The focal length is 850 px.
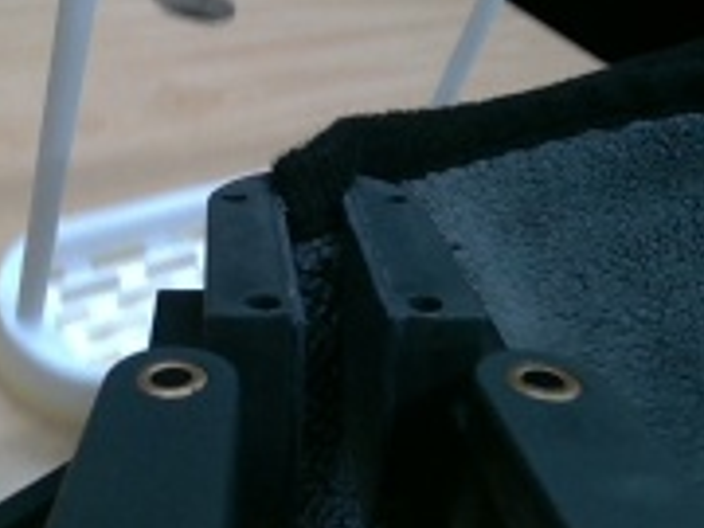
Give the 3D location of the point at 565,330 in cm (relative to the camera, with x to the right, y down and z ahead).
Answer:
(3.2, 1.0, 13.9)

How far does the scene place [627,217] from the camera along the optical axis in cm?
15.6

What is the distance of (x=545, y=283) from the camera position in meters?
0.136

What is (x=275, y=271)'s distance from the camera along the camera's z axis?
0.083 metres

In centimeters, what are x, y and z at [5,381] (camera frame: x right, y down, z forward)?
(-10.0, 3.4, 23.7)

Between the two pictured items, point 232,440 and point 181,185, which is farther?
point 181,185

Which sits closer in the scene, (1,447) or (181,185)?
(1,447)

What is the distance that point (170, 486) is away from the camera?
58 millimetres

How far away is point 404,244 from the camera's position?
0.089 meters

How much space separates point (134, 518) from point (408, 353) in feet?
0.099

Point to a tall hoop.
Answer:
(76, 25)

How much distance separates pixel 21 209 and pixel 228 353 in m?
0.251

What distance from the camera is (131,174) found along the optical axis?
33.5 centimetres

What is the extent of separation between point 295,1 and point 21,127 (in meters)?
0.228

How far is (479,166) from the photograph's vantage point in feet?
0.441

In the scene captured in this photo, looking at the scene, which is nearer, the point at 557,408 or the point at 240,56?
the point at 557,408

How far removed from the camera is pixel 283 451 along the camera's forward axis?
80mm
